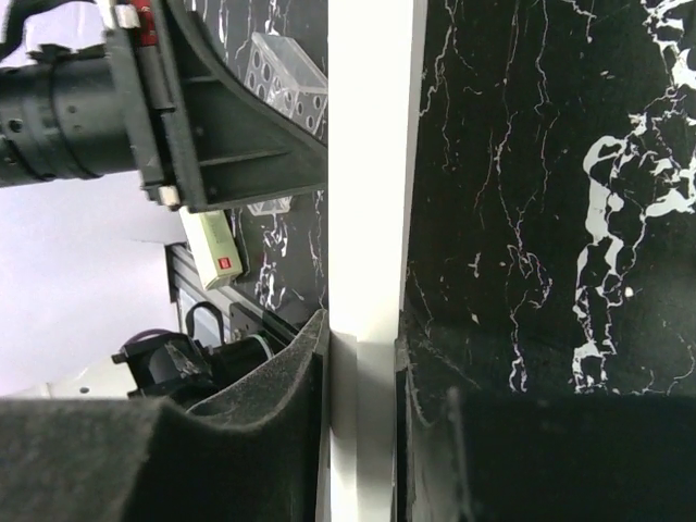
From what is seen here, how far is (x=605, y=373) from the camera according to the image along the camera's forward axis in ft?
0.752

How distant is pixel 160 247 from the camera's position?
0.753 m

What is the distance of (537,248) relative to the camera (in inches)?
9.81

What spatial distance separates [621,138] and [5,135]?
0.286 m

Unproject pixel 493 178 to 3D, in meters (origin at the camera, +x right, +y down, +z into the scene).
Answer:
(0.084, -0.047, 0.265)

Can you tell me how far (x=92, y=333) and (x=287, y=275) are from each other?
1.343ft

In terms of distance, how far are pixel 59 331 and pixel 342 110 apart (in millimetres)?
732

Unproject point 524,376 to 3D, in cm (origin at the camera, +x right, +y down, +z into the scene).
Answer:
(10.5, 6.9, 27.0)

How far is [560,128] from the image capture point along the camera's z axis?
22.8 centimetres

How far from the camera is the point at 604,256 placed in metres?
0.220

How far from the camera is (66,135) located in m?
0.236

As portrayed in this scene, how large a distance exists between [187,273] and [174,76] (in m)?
0.547

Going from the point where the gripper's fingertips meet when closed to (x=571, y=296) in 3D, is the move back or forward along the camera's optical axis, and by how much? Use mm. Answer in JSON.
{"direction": "forward", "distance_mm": 88}

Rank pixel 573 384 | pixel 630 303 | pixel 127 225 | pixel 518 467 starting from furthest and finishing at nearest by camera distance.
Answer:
pixel 127 225 > pixel 573 384 > pixel 630 303 > pixel 518 467

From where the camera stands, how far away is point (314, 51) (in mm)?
380

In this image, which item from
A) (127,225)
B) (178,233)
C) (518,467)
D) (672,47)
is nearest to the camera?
(518,467)

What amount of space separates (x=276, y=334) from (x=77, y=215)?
13.88 inches

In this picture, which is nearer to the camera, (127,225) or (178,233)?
(127,225)

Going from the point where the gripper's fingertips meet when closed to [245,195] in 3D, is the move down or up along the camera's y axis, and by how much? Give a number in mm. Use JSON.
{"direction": "up", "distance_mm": 54}

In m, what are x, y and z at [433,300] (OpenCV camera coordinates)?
(0.059, 0.027, 0.320)

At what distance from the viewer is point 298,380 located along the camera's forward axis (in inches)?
3.49

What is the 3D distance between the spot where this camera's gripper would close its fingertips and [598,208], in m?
0.143

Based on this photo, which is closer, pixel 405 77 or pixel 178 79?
pixel 405 77

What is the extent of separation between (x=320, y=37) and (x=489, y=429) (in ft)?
1.278

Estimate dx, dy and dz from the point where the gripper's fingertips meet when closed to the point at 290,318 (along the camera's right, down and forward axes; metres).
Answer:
(-0.063, 0.039, 0.340)

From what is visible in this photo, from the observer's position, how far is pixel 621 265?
21.4cm

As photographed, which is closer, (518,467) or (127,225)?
(518,467)
